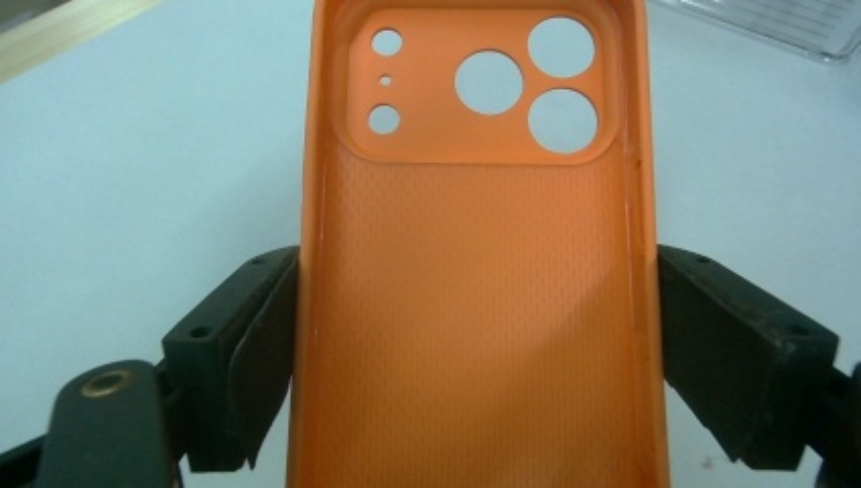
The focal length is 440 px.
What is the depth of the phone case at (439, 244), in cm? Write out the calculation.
Physical span ≈ 6.9 cm
Opposite edges: (301, 244), (654, 244)
Span in the image = 654 - 301 = 353 px
Depth = focal length · physical span / span in the image = 440 · 6.9 / 353 = 8.6 cm
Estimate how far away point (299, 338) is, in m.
0.086
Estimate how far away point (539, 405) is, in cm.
8.7
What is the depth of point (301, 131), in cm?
22.2
